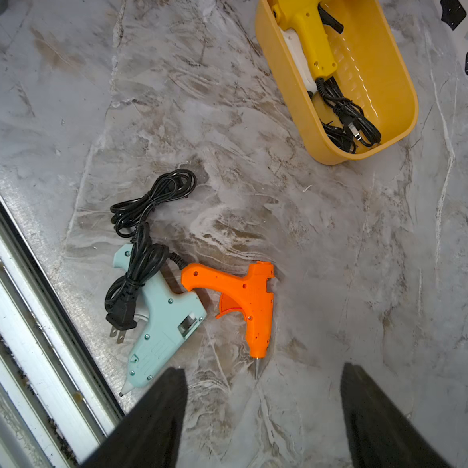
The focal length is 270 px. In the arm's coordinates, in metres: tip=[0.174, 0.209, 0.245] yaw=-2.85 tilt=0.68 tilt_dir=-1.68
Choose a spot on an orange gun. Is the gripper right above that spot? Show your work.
Orange gun: pixel (245, 297)
Spot straight below the gripper: (207, 303)
Offset right in the image: about 0.040 m
Offset up in the image: about 0.007 m
Image right, in the arm's axes = (cos(yaw), sin(yaw)) = (cos(-2.85), sin(-2.85)) = (-0.958, -0.287)
Image up, in the arm's axes = (-sin(yaw), cos(yaw)) = (0.287, -0.958)
Move = offset right * image right + offset up * image up = 0.040 * (-0.958, -0.287) + 0.007 * (0.287, -0.958) = (-0.036, -0.018) m
Goal = tip + move = (0.174, 0.209) + (-0.036, -0.018) = (0.138, 0.191) m
Distance to move = sqrt((-0.036)^2 + (-0.018)^2) = 0.040 m
Lined up (within 0.02 m)? 0.040 >= 0.02, so no
